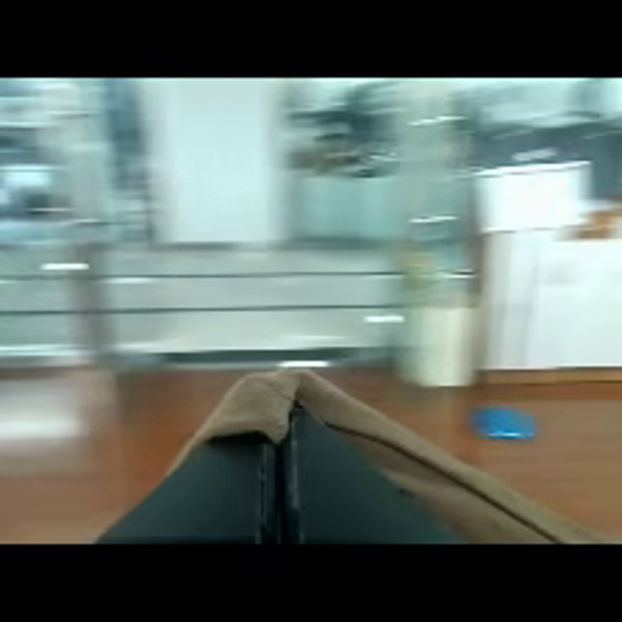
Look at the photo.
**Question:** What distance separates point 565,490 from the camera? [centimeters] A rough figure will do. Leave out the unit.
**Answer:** 119

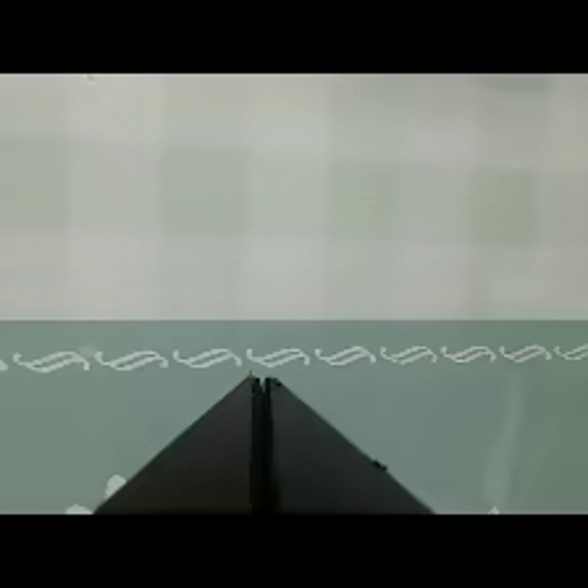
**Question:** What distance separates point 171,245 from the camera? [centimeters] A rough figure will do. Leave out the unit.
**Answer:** 28

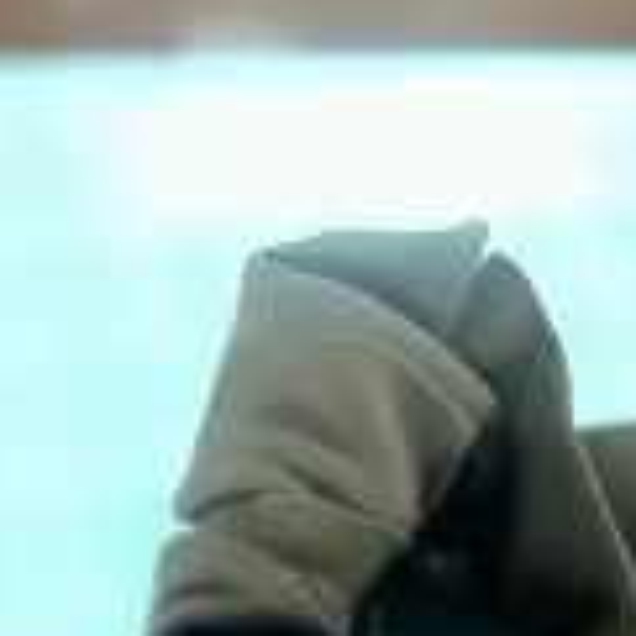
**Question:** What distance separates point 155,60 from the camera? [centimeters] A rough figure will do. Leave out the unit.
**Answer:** 78

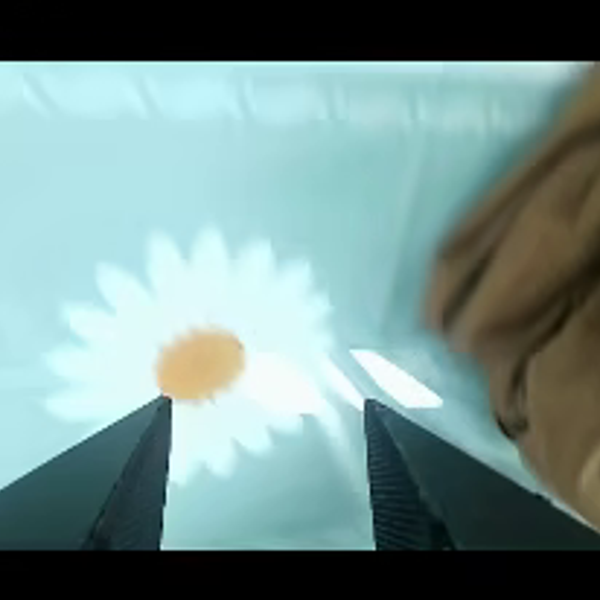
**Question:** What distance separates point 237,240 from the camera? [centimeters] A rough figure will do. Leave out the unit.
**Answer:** 28

